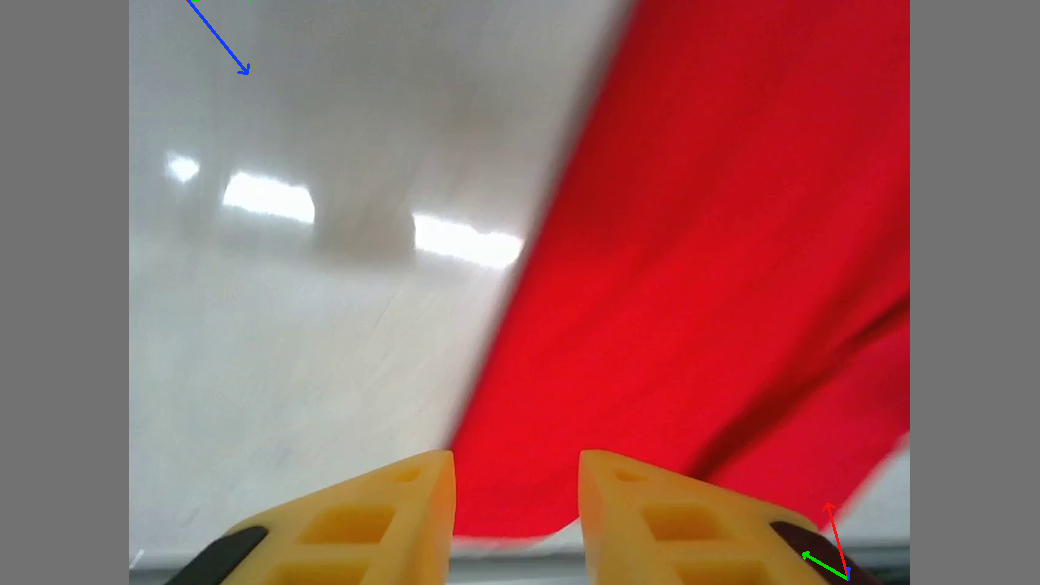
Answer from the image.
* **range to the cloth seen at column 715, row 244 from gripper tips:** 8.8cm
